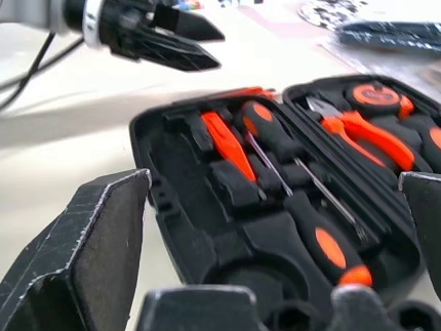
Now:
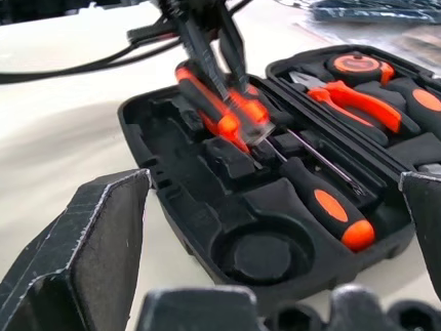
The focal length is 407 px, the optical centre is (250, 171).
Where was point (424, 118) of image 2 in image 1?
[438, 161]
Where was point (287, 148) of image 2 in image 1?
[294, 179]
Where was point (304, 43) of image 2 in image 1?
[325, 67]
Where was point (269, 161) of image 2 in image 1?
[274, 192]
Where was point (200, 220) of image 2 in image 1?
[196, 250]
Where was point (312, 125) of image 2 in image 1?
[322, 158]
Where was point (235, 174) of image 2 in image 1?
[238, 202]
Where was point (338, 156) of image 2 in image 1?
[345, 193]
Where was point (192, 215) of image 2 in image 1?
[188, 243]
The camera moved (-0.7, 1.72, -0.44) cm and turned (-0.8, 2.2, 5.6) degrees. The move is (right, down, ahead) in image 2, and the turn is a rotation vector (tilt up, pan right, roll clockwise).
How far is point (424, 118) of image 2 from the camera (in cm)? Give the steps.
Same point in image 1: (438, 161)
Lens distortion: small
With the camera's turn undone = (438, 161) rotated by (0.8, -2.2, -5.6) degrees = (417, 138)
Disparity in y = 138 - 118 = 20 px
Pixels from centre = 138 - 171 = -33 px
Depth = (focal length * move down - pixels from centre * move ahead) / disparity = (407 * 1.72 - (-33) * (-0.44)) / 20 = (700.04 - 14.52) / 20 = 685.52 / 20 = 34.3 cm
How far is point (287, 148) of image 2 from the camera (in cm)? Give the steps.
Same point in image 1: (294, 179)
Lens distortion: small
With the camera's turn undone = (294, 179) rotated by (0.8, -2.2, -5.6) degrees = (279, 170)
Disparity in y = 170 - 148 = 22 px
Pixels from centre = 170 - 171 = -1 px
Depth = (focal length * move down - pixels from centre * move ahead) / disparity = (407 * 1.72 - (-1) * (-0.44)) / 22 = (700.04 - 0.44) / 22 = 699.6 / 22 = 31.8 cm
